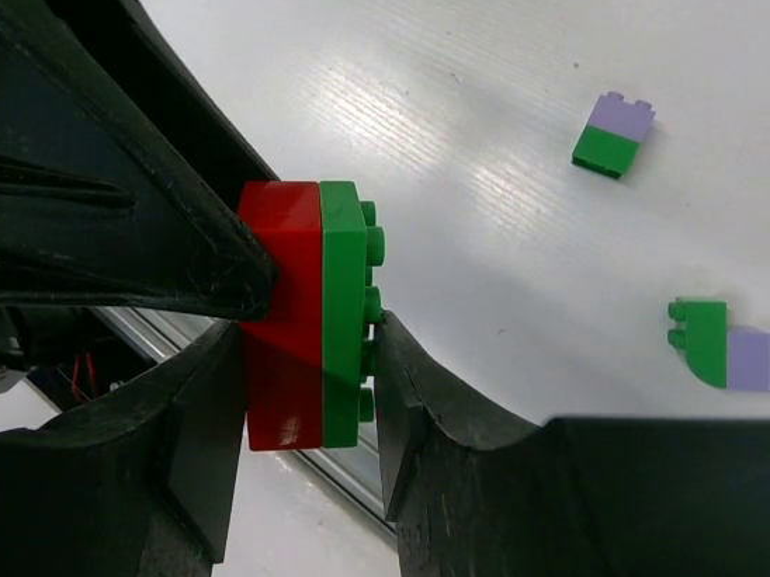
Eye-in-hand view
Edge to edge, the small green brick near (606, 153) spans 3.1 centimeters.
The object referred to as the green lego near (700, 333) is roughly 4.2 centimeters long.
